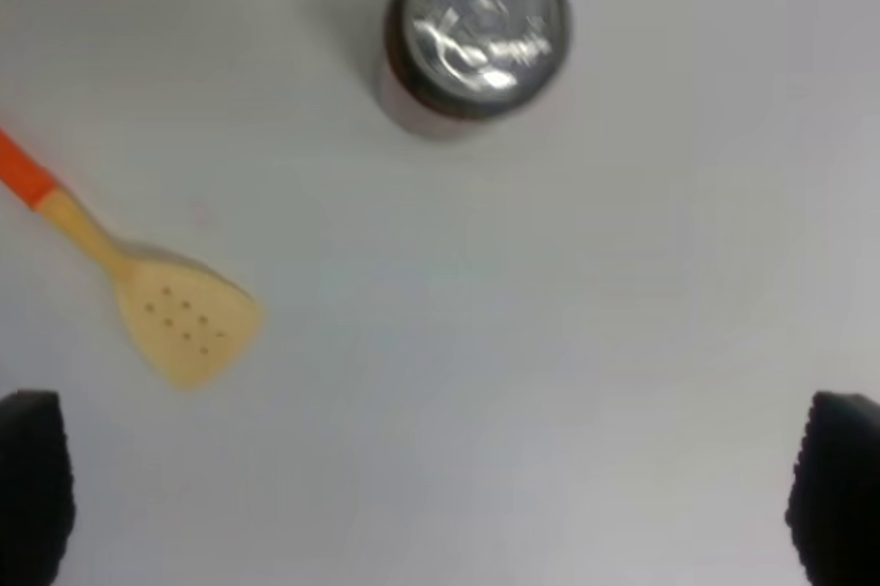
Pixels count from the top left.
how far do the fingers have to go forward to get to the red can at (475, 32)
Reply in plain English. The fingertips would draw level with the red can at (475, 32) after a forward move of 18.8 centimeters.
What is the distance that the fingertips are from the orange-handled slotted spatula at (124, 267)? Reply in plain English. The orange-handled slotted spatula at (124, 267) sits 28.9 centimeters from the gripper's fingertips.
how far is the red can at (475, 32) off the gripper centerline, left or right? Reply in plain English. Taken left-right from the claw, the red can at (475, 32) is located 2.2 centimeters right.
